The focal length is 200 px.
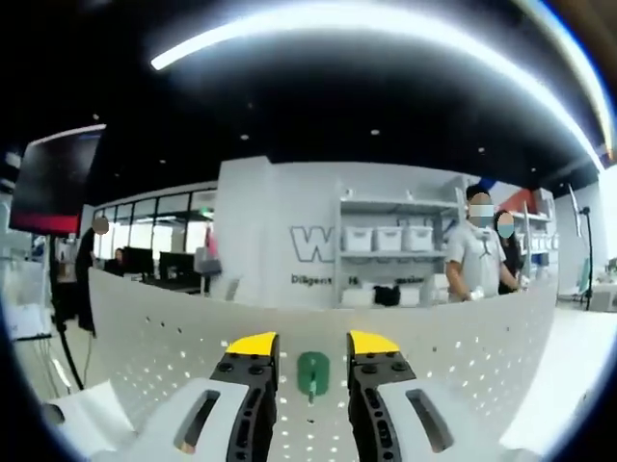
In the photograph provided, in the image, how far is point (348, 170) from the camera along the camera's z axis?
2.74 metres

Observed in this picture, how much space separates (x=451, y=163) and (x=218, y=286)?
3.97 m

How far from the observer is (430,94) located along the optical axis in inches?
59.43

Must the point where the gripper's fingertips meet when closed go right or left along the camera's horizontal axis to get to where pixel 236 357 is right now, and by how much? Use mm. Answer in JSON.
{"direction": "left", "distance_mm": 44}

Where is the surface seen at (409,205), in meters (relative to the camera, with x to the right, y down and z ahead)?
(1.101, -0.370, 2.115)

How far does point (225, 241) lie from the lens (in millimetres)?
2574

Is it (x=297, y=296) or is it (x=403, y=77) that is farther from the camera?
(x=297, y=296)

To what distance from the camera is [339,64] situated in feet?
4.40

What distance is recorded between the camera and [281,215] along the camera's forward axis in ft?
8.94

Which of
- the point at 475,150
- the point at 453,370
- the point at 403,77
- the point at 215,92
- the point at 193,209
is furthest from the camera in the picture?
the point at 193,209

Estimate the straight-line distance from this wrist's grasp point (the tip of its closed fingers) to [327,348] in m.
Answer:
0.04

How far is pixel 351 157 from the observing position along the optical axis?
9.097 feet

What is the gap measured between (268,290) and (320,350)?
2588mm

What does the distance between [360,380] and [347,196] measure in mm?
2078

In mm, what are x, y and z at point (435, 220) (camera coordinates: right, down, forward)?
(1757, -246, 2535)

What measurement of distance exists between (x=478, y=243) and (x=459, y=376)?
134.2 centimetres

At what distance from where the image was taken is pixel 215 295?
8.103ft

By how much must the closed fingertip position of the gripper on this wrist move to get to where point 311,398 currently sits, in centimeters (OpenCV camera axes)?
(-1.1, 8.0, 0.5)

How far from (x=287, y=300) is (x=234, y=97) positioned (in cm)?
252.9

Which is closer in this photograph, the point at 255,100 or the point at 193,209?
the point at 255,100

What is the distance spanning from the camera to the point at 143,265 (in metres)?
2.07

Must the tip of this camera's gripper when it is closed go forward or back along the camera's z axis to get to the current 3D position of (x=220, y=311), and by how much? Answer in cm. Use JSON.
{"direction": "forward", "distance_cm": 2.5}

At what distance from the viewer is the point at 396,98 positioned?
167.1 centimetres

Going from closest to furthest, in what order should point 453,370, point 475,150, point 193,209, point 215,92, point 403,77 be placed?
point 453,370 < point 403,77 < point 215,92 < point 475,150 < point 193,209

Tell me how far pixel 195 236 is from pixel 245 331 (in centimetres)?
374.7

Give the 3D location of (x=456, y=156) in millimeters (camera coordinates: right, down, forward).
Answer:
(2240, -1271, 2404)

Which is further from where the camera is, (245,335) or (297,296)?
(297,296)
